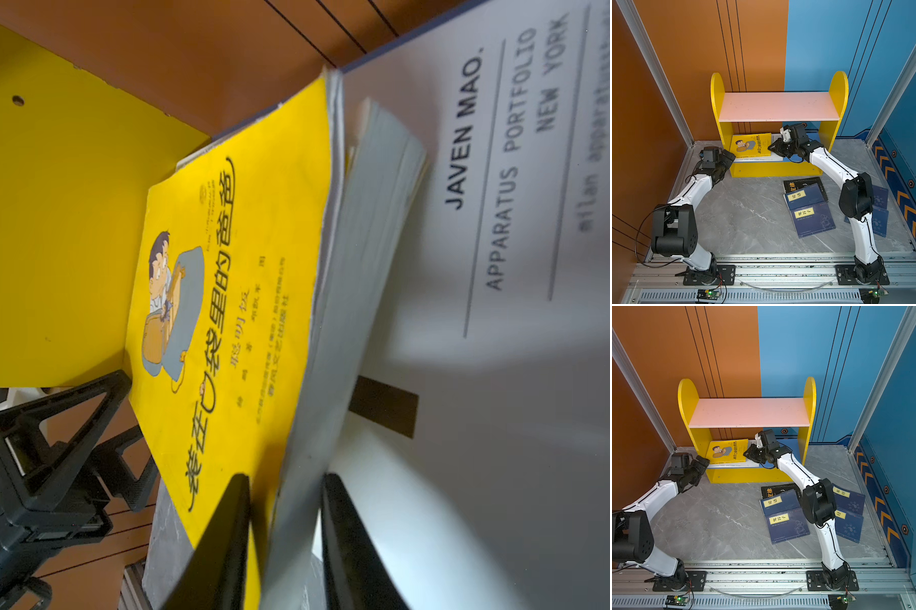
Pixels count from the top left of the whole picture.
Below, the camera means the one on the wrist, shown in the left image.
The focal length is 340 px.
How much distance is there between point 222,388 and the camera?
122mm

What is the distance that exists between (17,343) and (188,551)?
0.411 meters

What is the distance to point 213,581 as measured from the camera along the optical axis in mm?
60

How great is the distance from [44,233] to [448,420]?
0.246 m

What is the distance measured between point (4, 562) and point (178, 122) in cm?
30.3

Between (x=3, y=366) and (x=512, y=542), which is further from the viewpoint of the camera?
(x=3, y=366)

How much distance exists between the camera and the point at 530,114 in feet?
0.295

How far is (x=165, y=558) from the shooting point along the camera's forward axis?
1.733 feet

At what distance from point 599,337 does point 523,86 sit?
0.062m

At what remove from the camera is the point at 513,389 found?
0.087 m

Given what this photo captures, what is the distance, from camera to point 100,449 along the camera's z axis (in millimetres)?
301

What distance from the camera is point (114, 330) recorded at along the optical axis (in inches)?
9.66

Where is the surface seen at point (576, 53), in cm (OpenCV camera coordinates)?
(6.4, -5.6, 8.4)

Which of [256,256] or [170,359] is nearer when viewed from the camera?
[256,256]

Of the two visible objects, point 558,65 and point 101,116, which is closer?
point 558,65

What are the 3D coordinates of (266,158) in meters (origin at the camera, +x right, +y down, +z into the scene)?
(-0.014, -0.045, 0.112)

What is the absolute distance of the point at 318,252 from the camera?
0.088 m

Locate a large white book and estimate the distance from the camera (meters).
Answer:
[520,370], 0.086 meters
